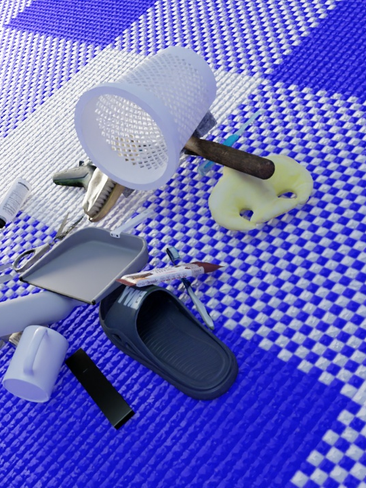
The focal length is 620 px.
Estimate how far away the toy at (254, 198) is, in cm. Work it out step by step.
Opposite edges: (208, 206), (312, 178)
Real size across the line of sight ≈ 17.3 cm
Size in pixels = √((312 - 208)² + (206 - 178)²) = 108 px
Distance = focal length · real size / size in pixels = 620 · 17.3 / 108 = 99.3 cm
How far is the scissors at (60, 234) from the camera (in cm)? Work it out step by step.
Opposite edges: (16, 272), (84, 213)
Real size across the line of sight ≈ 16.6 cm
Size in pixels = √((84 - 16)² + (272 - 213)²) = 90 px
Distance = focal length · real size / size in pixels = 620 · 16.6 / 90 = 114.4 cm
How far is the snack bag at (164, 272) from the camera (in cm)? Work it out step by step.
Opposite edges: (120, 283), (216, 264)
Real size across the line of sight ≈ 14.7 cm
Size in pixels = √((216 - 120)² + (283 - 264)²) = 98 px
Distance = focal length · real size / size in pixels = 620 · 14.7 / 98 = 93.0 cm
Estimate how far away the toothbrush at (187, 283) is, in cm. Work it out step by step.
Opposite edges: (169, 245), (210, 328)
Real size across the line of sight ≈ 14.3 cm
Size in pixels = √((210 - 169)² + (328 - 245)²) = 93 px
Distance = focal length · real size / size in pixels = 620 · 14.3 / 93 = 95.3 cm
